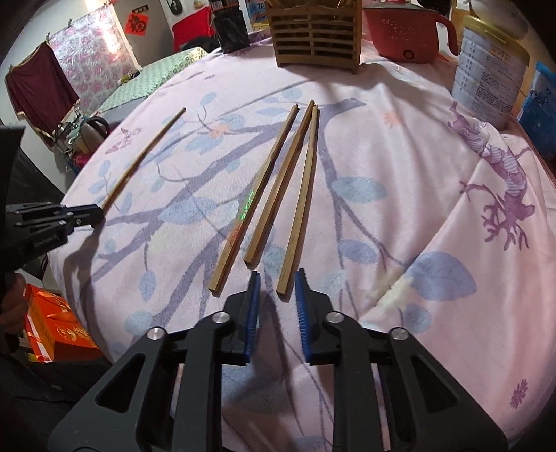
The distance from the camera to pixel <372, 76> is twenty-six centimetres.
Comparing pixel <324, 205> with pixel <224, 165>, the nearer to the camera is pixel <324, 205>.
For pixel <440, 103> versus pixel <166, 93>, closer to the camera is pixel <440, 103>.
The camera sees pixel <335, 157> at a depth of eighteen centimetres.
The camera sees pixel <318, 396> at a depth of nine centimetres.
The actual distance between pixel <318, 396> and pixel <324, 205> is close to thirteen centimetres.
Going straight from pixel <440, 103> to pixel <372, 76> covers twelve centimetres.
